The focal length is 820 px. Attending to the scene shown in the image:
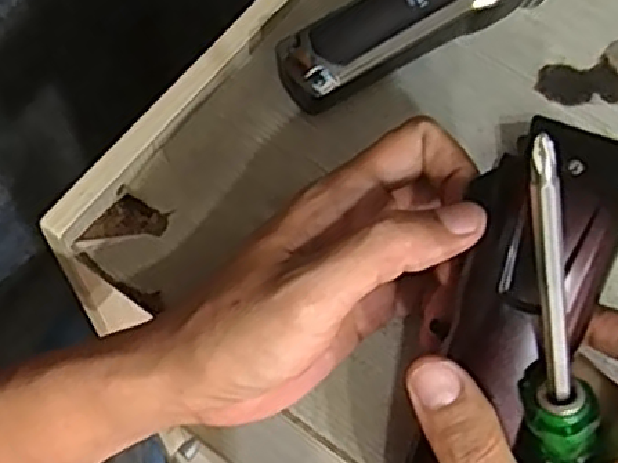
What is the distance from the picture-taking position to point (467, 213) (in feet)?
0.916

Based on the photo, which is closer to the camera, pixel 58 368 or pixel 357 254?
pixel 357 254

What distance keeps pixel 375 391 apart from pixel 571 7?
23.4cm

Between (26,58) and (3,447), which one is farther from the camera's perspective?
(26,58)

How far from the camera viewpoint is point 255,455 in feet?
1.973

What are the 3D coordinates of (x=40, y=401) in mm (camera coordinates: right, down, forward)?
(-103, 65, 313)

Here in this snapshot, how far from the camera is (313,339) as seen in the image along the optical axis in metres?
0.274

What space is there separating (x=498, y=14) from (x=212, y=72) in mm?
147

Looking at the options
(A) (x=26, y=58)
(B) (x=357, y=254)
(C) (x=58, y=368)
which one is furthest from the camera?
(A) (x=26, y=58)

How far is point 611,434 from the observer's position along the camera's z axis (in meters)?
0.282

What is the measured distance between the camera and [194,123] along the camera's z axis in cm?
39.6

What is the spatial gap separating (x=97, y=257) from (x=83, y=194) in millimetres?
29

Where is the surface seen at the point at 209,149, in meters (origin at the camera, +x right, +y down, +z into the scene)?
(-0.048, -0.039, 0.391)

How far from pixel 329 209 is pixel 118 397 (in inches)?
4.15

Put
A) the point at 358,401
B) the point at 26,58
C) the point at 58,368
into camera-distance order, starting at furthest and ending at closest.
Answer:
the point at 26,58
the point at 358,401
the point at 58,368

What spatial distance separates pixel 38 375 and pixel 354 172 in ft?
0.476

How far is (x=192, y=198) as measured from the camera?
38.2 centimetres

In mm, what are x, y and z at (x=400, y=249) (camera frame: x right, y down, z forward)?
(30, 6, 271)

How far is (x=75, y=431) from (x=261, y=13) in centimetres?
22.2

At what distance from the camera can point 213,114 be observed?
39.9 cm

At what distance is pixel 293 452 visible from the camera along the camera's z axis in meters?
0.603

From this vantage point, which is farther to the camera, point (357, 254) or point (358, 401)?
point (358, 401)

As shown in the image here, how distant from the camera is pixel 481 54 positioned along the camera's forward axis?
1.376 feet
